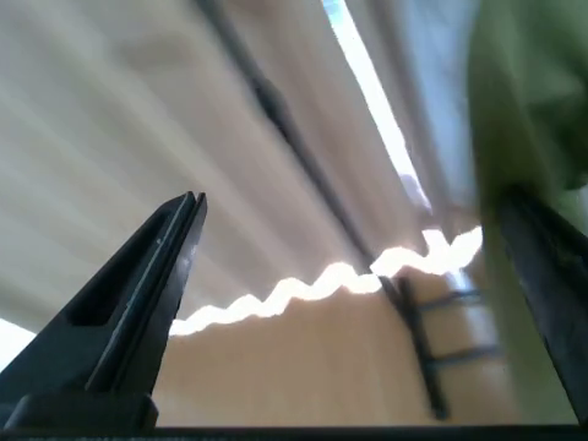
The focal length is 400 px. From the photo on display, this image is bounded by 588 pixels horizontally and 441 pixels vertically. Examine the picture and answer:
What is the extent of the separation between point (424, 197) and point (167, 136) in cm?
62.4

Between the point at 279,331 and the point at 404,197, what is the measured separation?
61.4 cm

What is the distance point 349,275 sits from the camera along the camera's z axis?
4.121 feet

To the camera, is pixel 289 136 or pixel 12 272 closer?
pixel 289 136

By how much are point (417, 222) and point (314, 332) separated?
1.547 feet

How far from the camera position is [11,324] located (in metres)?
1.357

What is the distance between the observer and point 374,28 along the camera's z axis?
67.5cm

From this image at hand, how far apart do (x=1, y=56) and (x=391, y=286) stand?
1.049m

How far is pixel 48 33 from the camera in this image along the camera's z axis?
27.10 inches

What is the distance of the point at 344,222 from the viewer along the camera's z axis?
106.5cm

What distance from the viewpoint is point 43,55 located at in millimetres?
718

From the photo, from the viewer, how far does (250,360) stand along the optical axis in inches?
51.03

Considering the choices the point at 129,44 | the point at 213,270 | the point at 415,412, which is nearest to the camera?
the point at 129,44

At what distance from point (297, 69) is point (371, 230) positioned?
52.1 centimetres

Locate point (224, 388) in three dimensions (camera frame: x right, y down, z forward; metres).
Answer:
(-0.216, 0.535, 1.282)

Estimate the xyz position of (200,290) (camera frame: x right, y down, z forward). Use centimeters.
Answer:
(-29.7, 22.6, 130.7)

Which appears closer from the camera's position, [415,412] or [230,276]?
[415,412]

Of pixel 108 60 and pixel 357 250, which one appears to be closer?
pixel 108 60

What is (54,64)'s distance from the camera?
2.393 feet

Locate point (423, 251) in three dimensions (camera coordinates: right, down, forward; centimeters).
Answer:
(39.0, 9.3, 117.6)

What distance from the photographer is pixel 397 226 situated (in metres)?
1.077

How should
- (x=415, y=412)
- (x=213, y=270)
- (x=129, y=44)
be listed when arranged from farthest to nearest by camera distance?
(x=213, y=270), (x=415, y=412), (x=129, y=44)

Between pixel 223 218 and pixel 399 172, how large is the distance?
45.9 cm
